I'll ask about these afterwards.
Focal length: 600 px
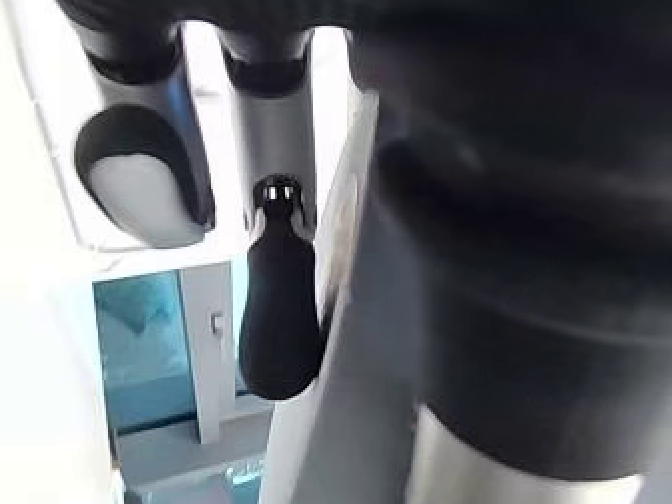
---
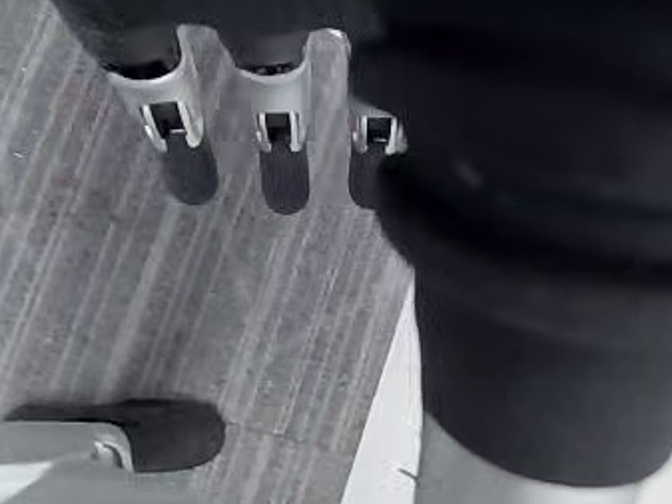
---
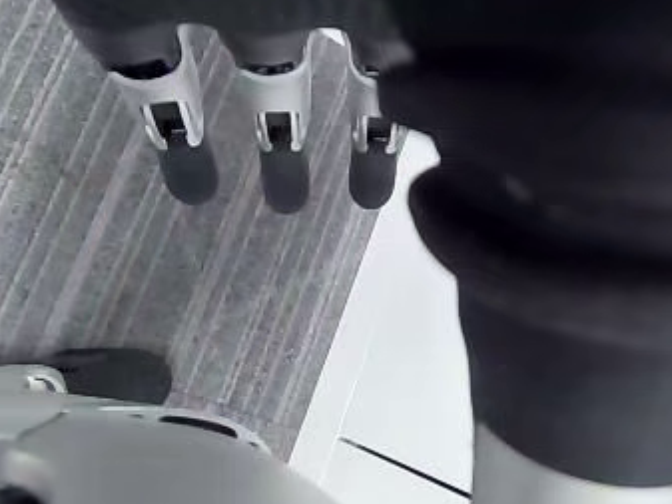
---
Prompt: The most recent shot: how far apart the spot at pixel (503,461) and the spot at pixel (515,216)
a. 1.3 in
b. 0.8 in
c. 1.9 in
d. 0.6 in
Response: a

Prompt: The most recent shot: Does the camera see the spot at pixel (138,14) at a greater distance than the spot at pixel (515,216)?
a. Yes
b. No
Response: a

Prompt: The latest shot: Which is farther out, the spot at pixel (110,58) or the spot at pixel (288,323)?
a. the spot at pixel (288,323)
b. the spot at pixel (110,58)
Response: a

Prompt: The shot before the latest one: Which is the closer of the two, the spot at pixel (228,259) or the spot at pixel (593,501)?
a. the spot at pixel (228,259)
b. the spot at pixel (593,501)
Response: b

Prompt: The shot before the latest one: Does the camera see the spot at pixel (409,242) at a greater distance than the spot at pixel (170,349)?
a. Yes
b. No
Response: b

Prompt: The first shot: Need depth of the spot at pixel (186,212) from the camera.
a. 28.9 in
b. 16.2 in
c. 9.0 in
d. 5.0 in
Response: d

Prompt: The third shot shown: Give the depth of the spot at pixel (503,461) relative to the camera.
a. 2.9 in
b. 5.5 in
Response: a

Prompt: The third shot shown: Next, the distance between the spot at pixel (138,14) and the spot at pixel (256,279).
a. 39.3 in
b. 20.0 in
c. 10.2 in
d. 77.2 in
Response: b

